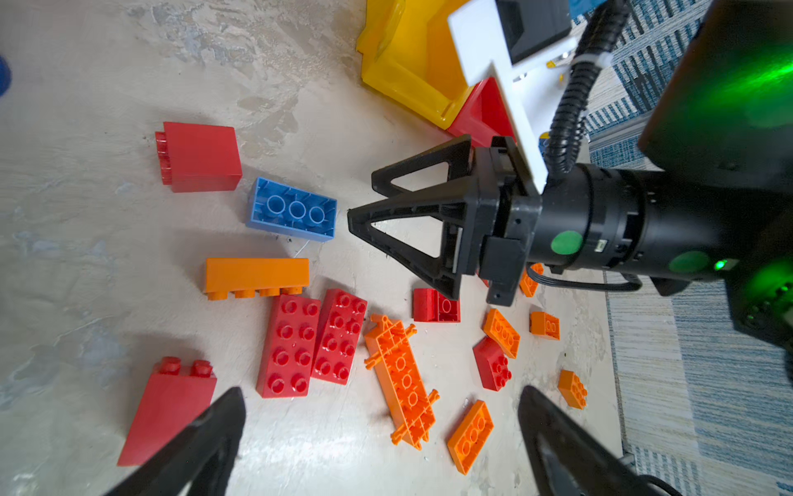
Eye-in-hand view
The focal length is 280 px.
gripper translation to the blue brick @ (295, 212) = left: 69 millimetres; up: 8 millimetres; forward: 142 millimetres
